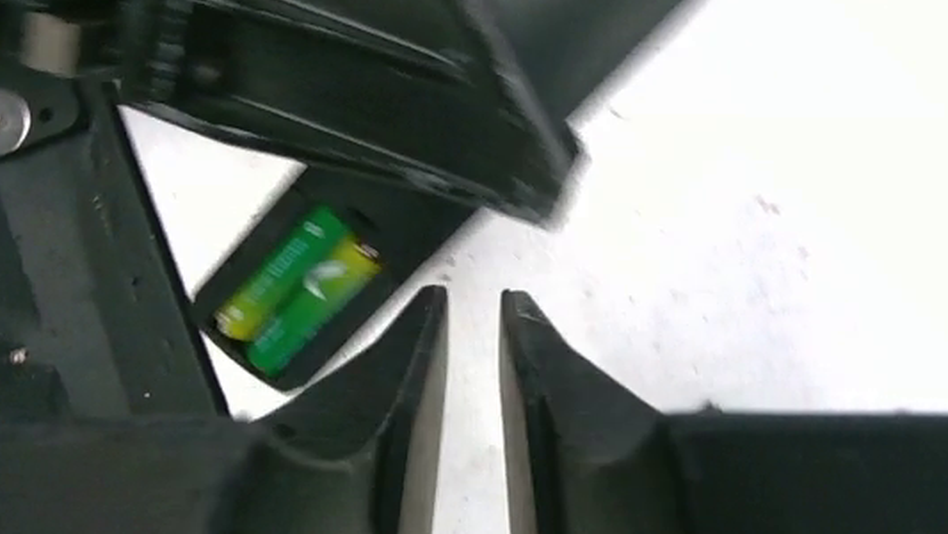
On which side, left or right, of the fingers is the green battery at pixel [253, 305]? left
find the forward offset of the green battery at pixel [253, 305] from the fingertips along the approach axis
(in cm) 0.9
